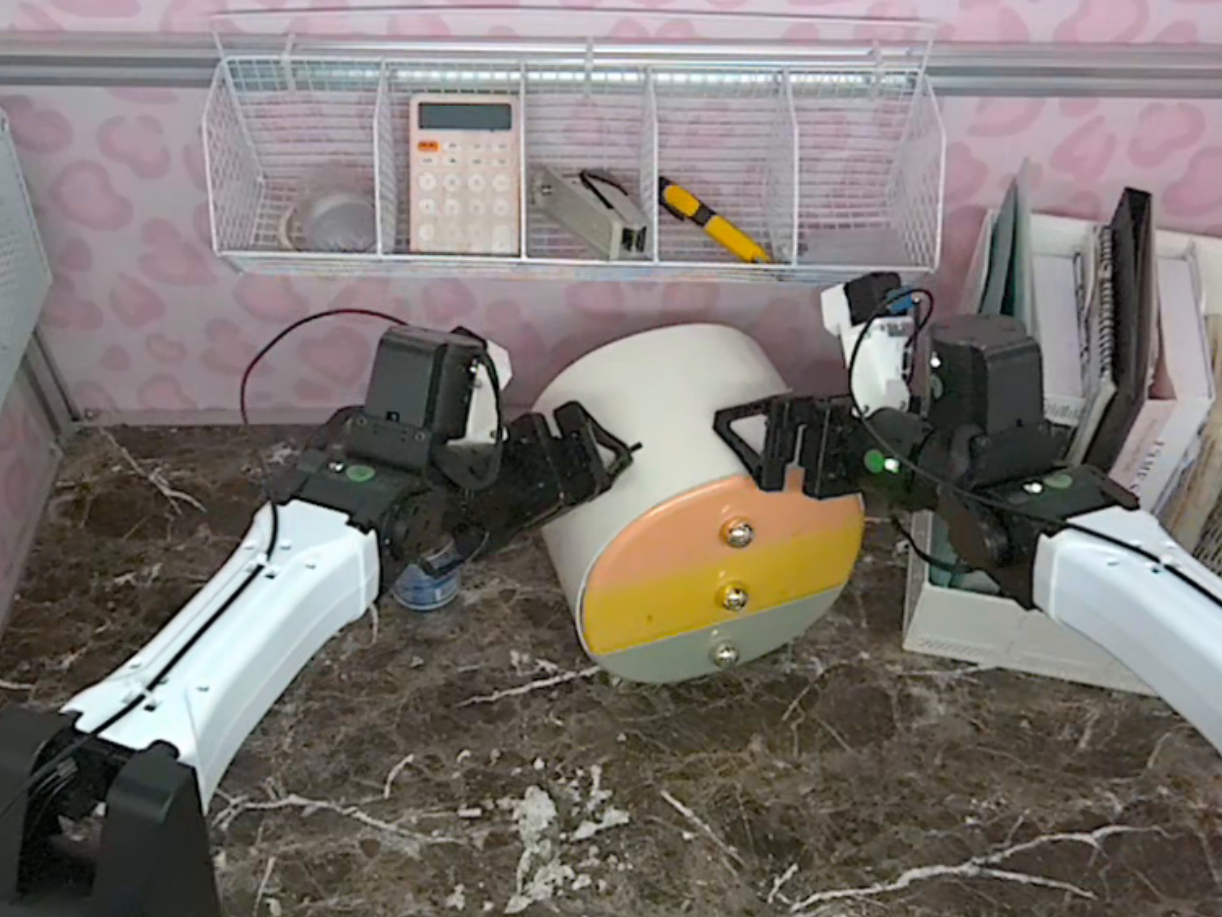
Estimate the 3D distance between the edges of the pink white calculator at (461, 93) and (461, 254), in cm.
12.7
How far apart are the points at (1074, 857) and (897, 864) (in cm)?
13.6
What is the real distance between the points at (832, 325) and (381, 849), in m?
0.517
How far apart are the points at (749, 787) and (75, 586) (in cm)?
63.0
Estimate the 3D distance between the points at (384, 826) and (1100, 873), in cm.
55.0
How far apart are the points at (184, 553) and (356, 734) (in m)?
0.265
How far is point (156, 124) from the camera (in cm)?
103.3
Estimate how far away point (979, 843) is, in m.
0.937
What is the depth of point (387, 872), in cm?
92.6
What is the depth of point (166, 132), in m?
1.042
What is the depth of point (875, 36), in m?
0.969
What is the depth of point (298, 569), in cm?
59.9
